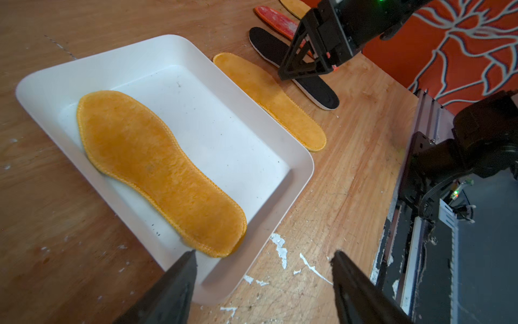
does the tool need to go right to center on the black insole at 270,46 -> Yep.
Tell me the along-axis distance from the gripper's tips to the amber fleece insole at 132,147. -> Still 4.7 in.
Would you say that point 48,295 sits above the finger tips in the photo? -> Nope.
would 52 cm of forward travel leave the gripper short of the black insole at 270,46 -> Nope.
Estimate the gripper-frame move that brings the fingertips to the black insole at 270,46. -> Go 0.8 in to the right, 4.3 in up and 15.0 in forward.
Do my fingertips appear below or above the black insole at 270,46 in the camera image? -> The fingertips appear below the black insole at 270,46 in the camera image.
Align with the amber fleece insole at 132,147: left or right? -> Left.
